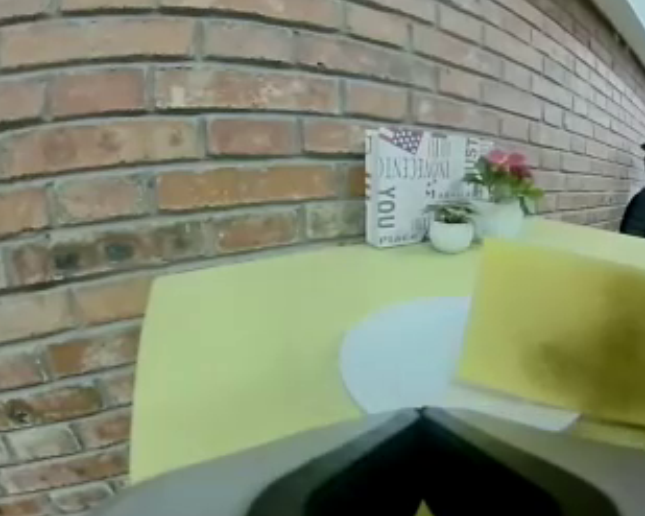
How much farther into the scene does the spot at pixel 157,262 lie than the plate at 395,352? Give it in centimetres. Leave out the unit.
18.8

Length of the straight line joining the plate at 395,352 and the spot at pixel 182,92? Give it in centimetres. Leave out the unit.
36.1

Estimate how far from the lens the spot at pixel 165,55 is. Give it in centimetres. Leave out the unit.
32.6

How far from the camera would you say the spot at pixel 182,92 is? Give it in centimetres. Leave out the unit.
34.5

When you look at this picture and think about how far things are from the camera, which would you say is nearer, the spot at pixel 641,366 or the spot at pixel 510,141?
spot at pixel 641,366

